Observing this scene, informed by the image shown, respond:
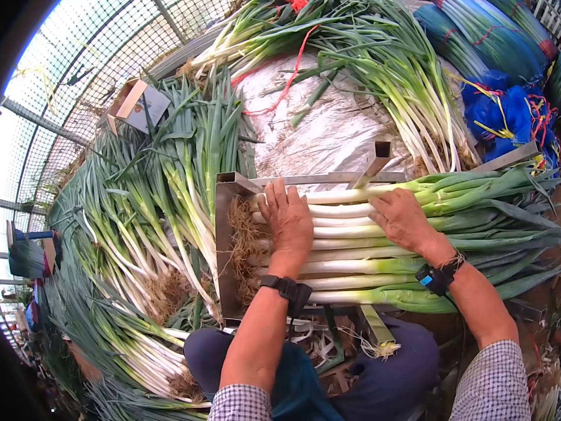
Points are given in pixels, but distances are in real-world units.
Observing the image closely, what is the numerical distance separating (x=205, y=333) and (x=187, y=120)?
2.507ft

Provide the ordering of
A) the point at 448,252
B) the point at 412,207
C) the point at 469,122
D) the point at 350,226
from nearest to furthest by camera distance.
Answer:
the point at 448,252 < the point at 412,207 < the point at 350,226 < the point at 469,122

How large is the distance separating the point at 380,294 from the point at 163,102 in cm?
102.3

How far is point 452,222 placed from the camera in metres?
0.342

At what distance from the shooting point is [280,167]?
74.5 centimetres

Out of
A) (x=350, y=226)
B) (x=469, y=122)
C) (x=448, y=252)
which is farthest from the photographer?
(x=469, y=122)

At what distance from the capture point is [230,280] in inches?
16.19

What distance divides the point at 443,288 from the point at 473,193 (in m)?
0.207

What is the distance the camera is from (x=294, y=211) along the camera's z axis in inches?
16.51

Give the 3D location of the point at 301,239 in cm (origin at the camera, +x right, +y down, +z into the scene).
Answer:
(4.1, 5.5, 41.1)

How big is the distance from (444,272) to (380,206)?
17.4 centimetres

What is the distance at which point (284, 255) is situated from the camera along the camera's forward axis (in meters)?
0.390

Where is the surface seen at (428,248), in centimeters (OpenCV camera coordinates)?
(24.1, 6.1, 29.1)

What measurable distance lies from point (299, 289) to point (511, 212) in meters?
0.527

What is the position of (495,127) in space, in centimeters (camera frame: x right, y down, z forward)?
(83.2, -35.2, 48.0)

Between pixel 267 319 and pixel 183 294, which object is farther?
pixel 183 294

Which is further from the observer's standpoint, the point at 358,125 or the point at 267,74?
the point at 267,74

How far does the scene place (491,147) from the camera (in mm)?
542

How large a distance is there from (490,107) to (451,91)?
211 millimetres

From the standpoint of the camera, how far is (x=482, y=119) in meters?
0.525

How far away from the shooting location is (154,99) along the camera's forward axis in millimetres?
705

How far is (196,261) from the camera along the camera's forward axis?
2.367ft

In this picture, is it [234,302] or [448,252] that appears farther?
[234,302]
